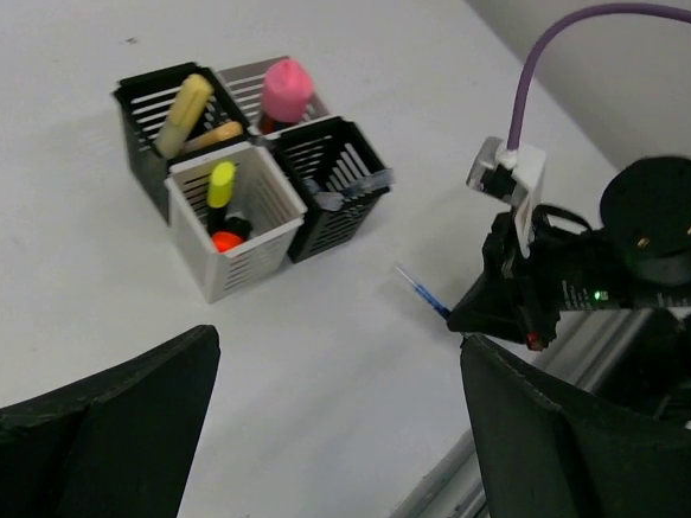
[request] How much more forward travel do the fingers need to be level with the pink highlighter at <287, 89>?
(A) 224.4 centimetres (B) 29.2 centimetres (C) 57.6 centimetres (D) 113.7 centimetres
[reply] (B) 29.2 centimetres
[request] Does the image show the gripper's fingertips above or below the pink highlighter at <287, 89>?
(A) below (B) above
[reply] (A) below
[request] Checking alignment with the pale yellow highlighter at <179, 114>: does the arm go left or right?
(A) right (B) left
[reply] (B) left
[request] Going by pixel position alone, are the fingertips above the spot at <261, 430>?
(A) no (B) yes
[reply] (B) yes
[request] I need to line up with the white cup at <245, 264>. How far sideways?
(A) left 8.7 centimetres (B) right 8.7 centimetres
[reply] (A) left 8.7 centimetres
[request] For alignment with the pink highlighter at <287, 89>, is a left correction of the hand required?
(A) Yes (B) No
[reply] (A) Yes
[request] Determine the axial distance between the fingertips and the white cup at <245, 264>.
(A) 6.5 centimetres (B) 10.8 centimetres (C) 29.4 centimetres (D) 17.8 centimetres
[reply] (D) 17.8 centimetres
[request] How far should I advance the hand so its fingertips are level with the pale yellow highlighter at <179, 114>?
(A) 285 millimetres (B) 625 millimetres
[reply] (A) 285 millimetres
